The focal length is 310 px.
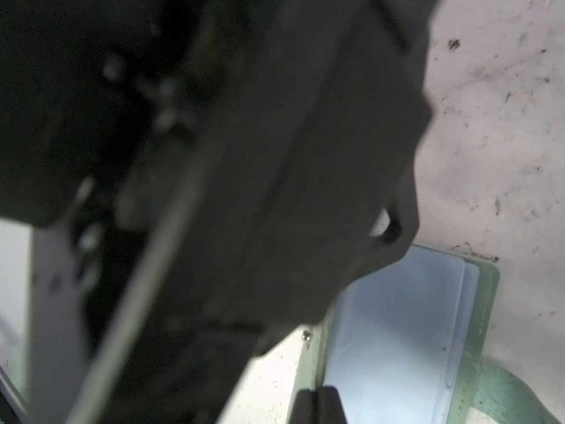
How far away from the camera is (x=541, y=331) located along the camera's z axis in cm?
12.3

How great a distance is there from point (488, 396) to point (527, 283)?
51 mm

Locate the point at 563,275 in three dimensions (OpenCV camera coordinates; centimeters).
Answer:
(12.2, 2.6, 12.2)

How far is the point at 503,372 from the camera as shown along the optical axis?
12.7cm

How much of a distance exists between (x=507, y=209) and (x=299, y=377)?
136mm

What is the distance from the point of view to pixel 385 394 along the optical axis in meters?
0.151

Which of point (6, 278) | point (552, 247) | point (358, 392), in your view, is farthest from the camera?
point (6, 278)

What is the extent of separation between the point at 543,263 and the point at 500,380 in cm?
5.3

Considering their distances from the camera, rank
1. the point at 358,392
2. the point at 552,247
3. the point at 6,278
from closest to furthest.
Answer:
the point at 552,247 → the point at 358,392 → the point at 6,278

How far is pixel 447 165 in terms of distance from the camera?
5.93 inches

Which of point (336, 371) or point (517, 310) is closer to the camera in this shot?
point (517, 310)

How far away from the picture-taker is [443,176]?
15.1 centimetres

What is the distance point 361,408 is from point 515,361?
7.7 centimetres

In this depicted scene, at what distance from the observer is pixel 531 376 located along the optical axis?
122mm

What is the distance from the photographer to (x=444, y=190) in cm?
15.0

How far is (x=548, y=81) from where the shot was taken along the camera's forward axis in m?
0.134

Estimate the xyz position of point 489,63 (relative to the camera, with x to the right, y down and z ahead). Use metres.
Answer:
(0.103, -0.069, 0.148)

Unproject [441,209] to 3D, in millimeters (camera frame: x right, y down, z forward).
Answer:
(81, -1, 149)

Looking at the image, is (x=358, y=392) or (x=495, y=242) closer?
(x=495, y=242)

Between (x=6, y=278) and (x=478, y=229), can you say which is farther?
(x=6, y=278)

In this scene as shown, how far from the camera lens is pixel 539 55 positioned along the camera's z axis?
0.451ft

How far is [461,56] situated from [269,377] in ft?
0.640

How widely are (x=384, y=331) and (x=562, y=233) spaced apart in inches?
3.56
